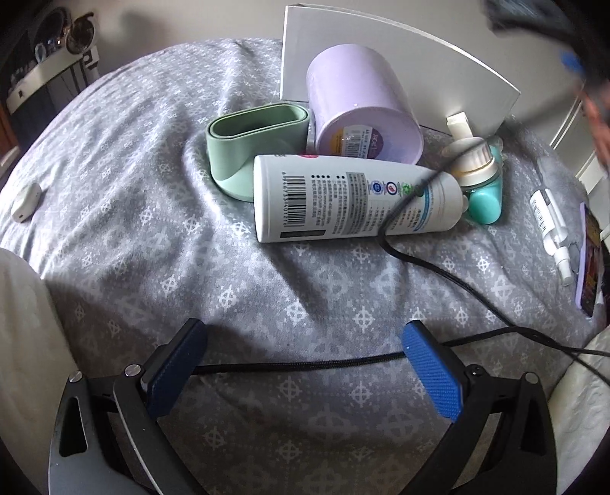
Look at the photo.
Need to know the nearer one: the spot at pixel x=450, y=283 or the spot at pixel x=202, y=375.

The spot at pixel x=202, y=375.

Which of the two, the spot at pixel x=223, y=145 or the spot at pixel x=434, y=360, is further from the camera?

The spot at pixel x=223, y=145.

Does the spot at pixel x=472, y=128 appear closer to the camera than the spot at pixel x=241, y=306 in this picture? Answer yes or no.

No.

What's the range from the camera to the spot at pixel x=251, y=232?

About 4.9 inches.

